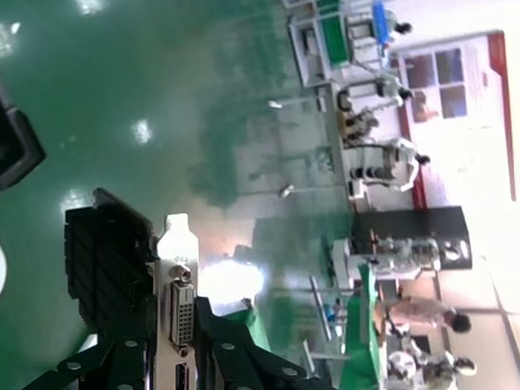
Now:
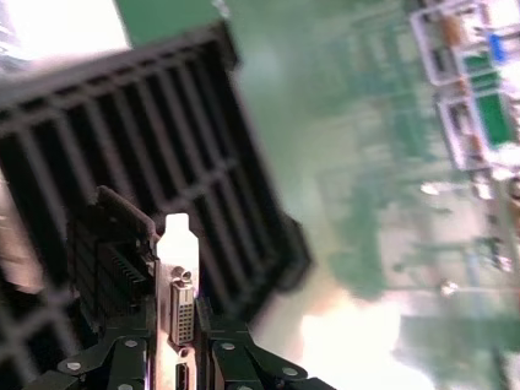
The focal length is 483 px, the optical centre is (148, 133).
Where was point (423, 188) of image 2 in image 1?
[273, 103]
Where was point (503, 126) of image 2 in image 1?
[341, 47]
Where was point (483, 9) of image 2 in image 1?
out of view
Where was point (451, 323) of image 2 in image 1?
[292, 220]
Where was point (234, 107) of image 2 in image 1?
out of view
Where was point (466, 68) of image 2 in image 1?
out of view
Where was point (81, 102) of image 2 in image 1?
out of view
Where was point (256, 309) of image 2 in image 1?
out of view
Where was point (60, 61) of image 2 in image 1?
out of view
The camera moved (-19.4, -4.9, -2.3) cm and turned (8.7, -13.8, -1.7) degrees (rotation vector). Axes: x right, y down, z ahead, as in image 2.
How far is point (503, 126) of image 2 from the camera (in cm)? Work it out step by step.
Match in image 1: (341, 47)
Lens distortion: too large to triangulate
Depth by eye ≈ 603.3 cm
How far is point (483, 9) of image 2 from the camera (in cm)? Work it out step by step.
Match in image 1: out of view, so can't triangulate
Depth by eye ≈ 595.8 cm
